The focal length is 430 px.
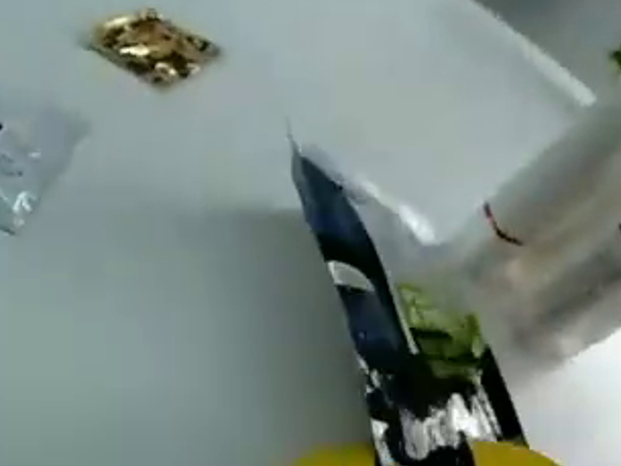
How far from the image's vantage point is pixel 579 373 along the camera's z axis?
0.208 m

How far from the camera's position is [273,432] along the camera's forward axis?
0.122 meters

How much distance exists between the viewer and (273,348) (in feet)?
0.464

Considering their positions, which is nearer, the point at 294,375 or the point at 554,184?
the point at 294,375

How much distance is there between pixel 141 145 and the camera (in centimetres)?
17.0

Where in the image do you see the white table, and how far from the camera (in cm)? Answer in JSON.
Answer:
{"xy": [123, 348], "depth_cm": 11.9}

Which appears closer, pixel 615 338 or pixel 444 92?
pixel 615 338

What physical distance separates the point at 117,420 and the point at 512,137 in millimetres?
417

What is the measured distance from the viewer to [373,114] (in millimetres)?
276

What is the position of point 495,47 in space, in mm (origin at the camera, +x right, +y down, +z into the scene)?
(326, -353, 697)

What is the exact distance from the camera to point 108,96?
0.583ft

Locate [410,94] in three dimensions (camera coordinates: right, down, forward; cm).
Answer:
(7.6, -11.2, 32.8)

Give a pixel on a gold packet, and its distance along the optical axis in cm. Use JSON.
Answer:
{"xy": [151, 45], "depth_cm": 21.1}

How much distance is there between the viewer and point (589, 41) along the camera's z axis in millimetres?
2021

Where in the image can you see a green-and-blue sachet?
(398, 369)

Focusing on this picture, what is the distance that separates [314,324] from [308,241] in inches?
1.52

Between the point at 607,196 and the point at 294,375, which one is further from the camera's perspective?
the point at 607,196

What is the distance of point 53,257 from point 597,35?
2.818 metres

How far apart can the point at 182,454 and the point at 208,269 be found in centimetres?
6.5

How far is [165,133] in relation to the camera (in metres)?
0.180
